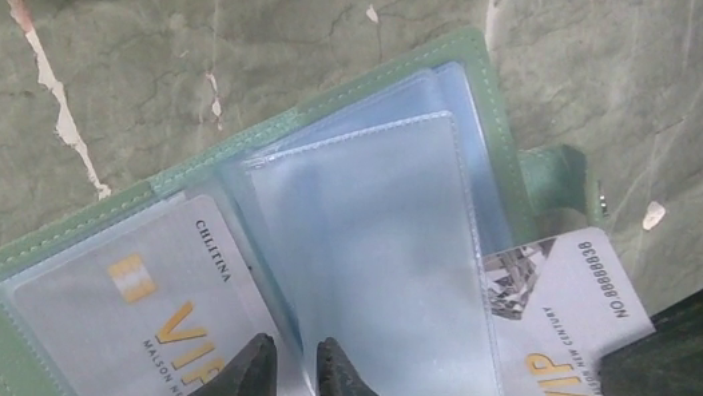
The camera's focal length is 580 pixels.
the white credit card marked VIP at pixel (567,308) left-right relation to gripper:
right
